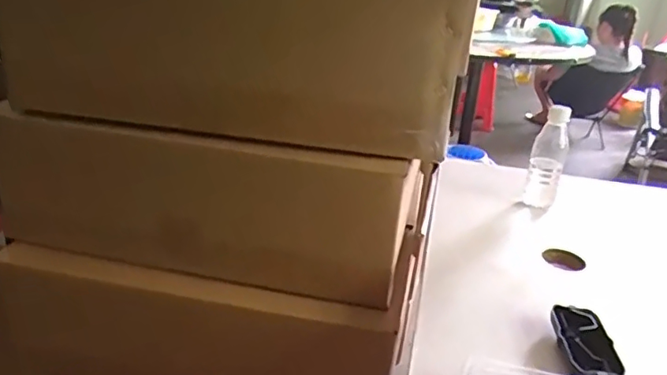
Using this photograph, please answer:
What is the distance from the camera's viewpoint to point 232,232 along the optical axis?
790mm

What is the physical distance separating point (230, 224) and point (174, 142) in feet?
0.46

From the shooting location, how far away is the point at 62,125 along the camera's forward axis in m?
0.79

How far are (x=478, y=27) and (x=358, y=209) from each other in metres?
1.90

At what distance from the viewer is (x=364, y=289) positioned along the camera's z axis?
2.482 feet

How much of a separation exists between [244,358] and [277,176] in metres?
0.29

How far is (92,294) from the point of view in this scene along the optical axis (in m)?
0.86

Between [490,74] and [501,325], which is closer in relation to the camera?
[501,325]

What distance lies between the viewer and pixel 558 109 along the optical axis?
820mm

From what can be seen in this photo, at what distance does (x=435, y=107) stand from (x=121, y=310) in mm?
586

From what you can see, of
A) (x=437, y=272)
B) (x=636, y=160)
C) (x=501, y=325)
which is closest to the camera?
(x=501, y=325)

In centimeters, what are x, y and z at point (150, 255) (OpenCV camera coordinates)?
(-32.6, 12.2, 96.5)

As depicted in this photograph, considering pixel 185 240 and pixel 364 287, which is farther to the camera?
pixel 185 240

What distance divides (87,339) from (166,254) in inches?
7.44

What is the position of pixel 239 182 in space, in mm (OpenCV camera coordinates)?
(-130, -7, 746)

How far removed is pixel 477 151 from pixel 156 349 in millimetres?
1493

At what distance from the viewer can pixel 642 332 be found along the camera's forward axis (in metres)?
0.59

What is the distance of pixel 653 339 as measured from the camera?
0.57 metres

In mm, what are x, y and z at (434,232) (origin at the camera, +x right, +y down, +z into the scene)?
(148, 65, 788)

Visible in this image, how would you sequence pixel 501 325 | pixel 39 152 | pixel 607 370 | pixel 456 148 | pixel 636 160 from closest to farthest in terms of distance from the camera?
pixel 607 370, pixel 501 325, pixel 39 152, pixel 456 148, pixel 636 160

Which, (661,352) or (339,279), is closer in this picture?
(661,352)

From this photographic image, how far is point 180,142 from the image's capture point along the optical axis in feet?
2.49

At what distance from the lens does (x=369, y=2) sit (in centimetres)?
64.5
